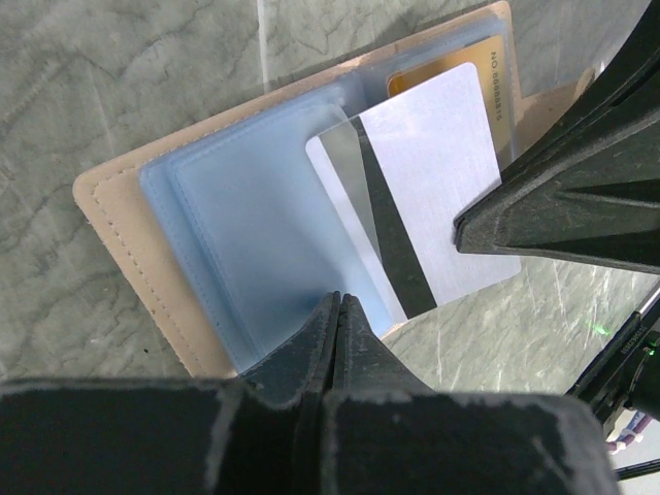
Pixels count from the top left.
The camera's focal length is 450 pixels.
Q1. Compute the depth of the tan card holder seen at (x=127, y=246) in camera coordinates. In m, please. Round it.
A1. 0.11 m.

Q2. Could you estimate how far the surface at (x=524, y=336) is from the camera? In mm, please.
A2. 248 mm.

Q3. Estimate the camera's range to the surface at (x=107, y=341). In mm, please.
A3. 123 mm.

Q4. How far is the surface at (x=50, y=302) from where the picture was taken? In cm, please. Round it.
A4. 11 cm.

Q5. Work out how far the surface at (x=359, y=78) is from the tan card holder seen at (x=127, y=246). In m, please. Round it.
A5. 0.08 m.

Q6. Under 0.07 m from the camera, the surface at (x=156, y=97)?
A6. Nope.

